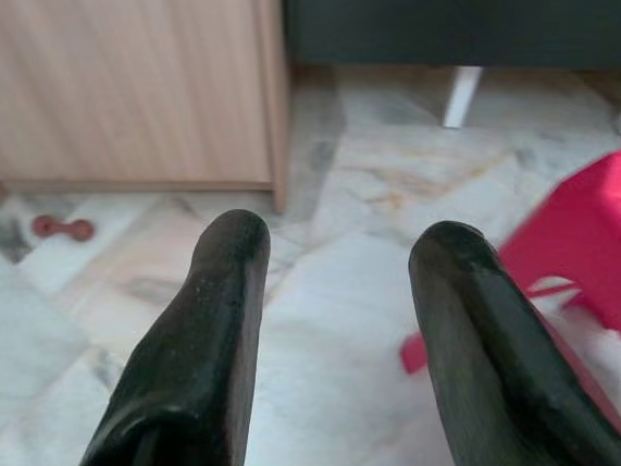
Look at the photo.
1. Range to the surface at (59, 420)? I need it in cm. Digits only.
62.5
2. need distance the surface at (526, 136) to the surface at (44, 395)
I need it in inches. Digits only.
41.0
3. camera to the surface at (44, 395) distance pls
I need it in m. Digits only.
0.645
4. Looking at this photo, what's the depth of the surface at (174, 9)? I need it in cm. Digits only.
51.5
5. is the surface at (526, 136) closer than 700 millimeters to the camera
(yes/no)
No.
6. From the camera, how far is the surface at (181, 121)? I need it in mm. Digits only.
656
